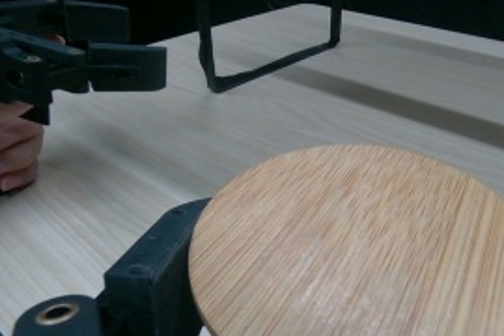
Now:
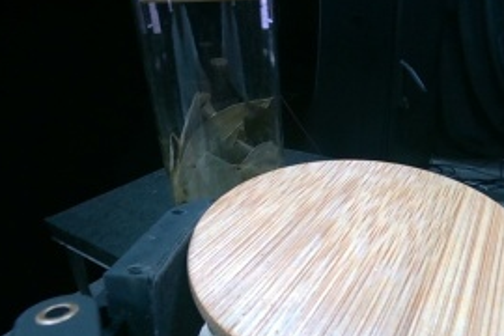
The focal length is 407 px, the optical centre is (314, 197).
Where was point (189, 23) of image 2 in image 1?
out of view
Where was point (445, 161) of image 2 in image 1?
hidden
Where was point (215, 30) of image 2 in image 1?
out of view
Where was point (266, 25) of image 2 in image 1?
out of view
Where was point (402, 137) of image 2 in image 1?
[446, 13]
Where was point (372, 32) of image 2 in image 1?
out of view
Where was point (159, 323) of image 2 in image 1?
on the gripper
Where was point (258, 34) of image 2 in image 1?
out of view
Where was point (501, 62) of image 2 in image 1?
out of view
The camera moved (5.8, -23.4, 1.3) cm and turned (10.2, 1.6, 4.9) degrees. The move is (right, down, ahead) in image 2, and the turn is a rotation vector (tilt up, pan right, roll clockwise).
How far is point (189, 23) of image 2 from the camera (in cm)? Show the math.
Match in image 1: out of view, so can't triangulate
Estimated depth ~ 17.2 cm
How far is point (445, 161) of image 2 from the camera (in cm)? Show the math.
Match in image 1: hidden, so can't triangulate
Estimated depth ~ 236.0 cm
